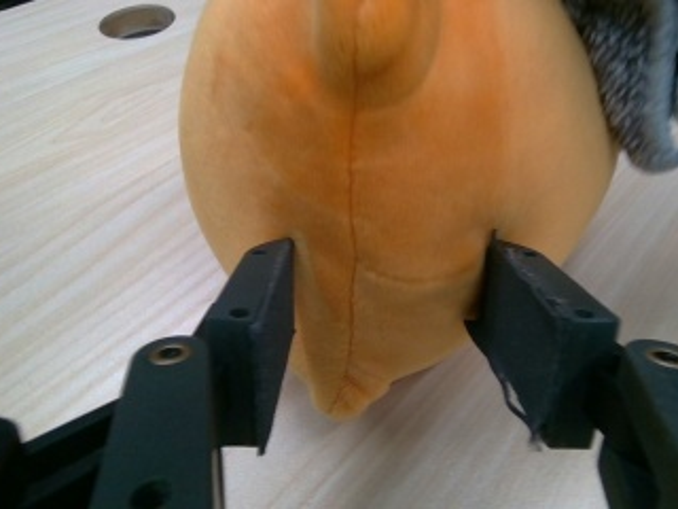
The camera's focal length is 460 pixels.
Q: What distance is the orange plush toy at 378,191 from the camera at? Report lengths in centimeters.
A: about 7.8 cm
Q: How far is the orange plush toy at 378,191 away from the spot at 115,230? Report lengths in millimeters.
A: about 153 mm
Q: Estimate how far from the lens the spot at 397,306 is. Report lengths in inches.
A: about 3.5 in
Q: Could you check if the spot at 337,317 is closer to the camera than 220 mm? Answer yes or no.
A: yes
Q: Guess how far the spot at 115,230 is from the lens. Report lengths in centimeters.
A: about 19.4 cm
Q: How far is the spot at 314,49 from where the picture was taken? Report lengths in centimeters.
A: about 7.1 cm
